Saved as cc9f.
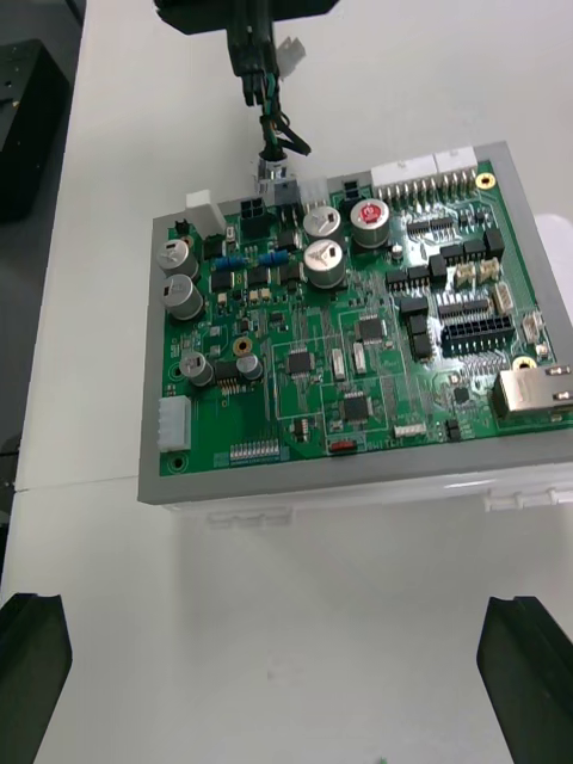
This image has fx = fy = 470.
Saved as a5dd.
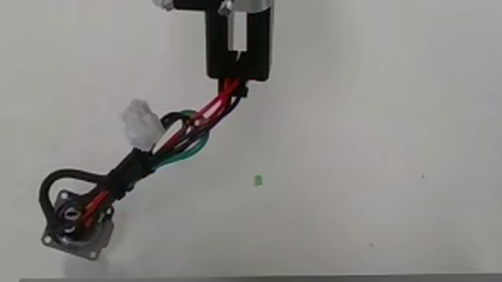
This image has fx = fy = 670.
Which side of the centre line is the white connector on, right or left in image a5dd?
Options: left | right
left
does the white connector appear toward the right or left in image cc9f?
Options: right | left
left
